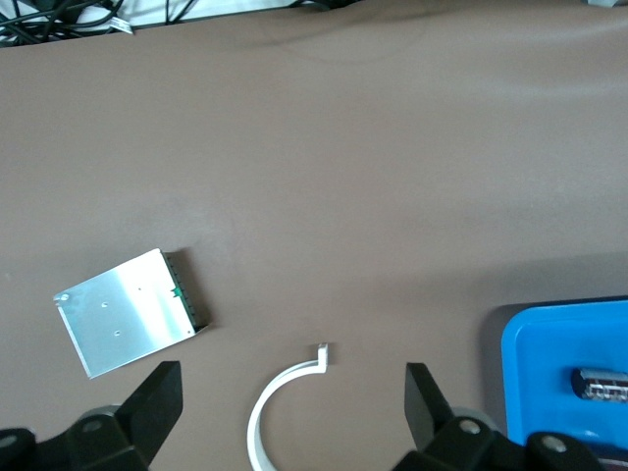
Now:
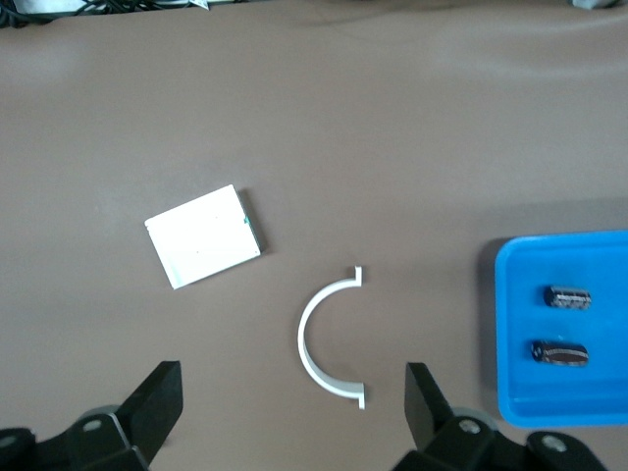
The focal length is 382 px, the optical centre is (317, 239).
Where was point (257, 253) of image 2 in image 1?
[191, 333]
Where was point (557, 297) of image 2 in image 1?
[591, 387]
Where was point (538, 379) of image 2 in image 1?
out of view
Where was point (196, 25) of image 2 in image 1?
[119, 53]
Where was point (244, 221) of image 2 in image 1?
[174, 293]
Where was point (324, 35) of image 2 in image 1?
[271, 58]
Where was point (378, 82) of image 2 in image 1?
[340, 112]
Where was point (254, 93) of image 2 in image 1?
[189, 132]
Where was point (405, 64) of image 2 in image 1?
[374, 88]
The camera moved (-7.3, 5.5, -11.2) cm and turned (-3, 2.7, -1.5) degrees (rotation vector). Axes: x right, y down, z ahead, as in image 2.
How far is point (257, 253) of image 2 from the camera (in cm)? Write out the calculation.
Match in image 1: (191, 333)
Lens distortion: small
Without the rotation = (191, 333) rotated by (3, -2.7, 1.5) degrees = (170, 310)
Disparity in x = 170 - 257 = -87 px
Pixels from centre = 170 - 317 = -147 px
Depth = (focal length * move right - pixels from centre * move ahead) / disparity = (382 * (-7.3) - (-147) * (-11.2)) / (-87) = (-2788.6 - 1646.4) / (-87) = -4435 / (-87) = 51.0 cm
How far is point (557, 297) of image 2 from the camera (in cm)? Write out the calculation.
Match in image 1: (591, 387)
Lens distortion: small
Without the rotation = (591, 387) rotated by (3, -2.7, 1.5) degrees = (556, 367)
Disparity in y = 367 - 297 = 70 px
Pixels from centre = 367 - 239 = 128 px
Depth = (focal length * move down - pixels from centre * move ahead) / disparity = (382 * 5.5 - 128 * (-11.2)) / 70 = (2101 - (-1433.6)) / 70 = 3534.6 / 70 = 50.5 cm
